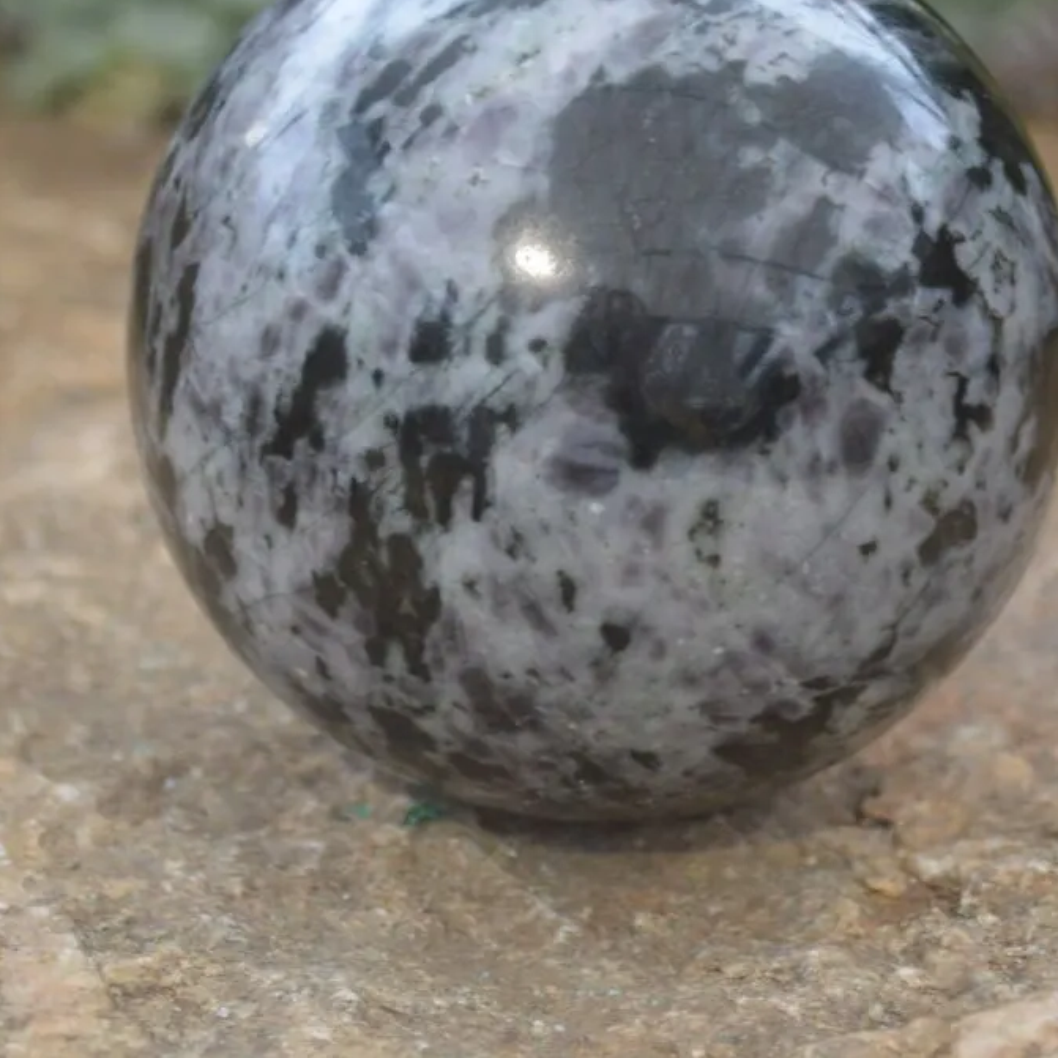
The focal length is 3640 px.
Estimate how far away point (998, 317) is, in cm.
27.3
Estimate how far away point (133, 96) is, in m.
0.442
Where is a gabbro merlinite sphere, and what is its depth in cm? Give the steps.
Position in the image: (603, 344)
Opposite edges: (227, 60), (976, 634)
Apparent size = √((976 - 227)² + (634 - 60)²) = 944 px
Physical size ≈ 7.0 cm
Depth = focal length · physical size / apparent size = 3640 · 7.0 / 944 = 27.0 cm
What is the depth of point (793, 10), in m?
0.273
